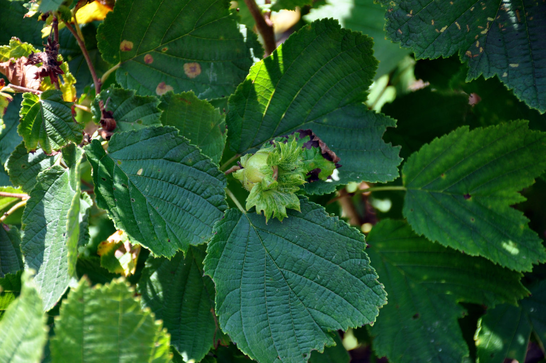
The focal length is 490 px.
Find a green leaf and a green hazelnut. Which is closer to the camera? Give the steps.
Green leaf: pixel (316, 103), depth ~ 27.2 cm
Green hazelnut: pixel (255, 167), depth ~ 23.4 cm
Depths: 23.4 < 27.2
Answer: green hazelnut
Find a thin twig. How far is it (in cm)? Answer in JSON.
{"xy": [86, 57], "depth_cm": 26.3}
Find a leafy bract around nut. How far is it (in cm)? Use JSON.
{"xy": [284, 171], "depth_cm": 23.7}
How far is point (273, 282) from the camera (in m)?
0.242
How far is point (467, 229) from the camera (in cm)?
28.5
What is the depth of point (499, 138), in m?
0.278
